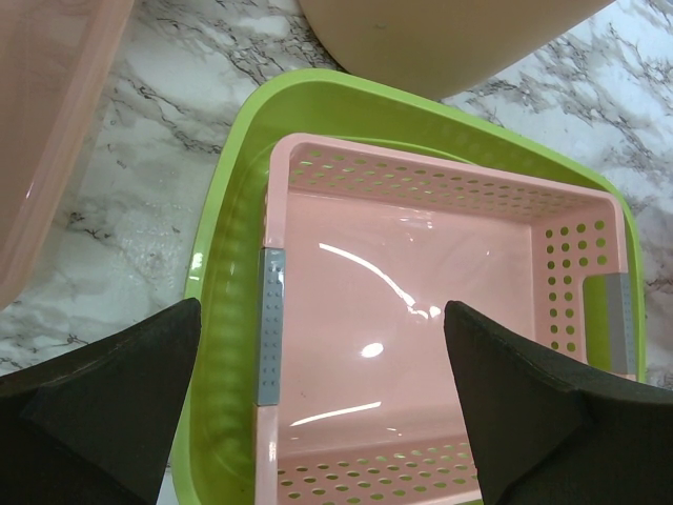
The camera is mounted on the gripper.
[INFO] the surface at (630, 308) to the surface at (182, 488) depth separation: 0.14 meters
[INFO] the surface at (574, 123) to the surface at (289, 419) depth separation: 0.17 meters
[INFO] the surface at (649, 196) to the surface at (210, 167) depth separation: 0.21 meters
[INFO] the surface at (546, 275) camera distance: 0.39 meters
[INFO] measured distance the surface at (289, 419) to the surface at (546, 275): 0.27 meters
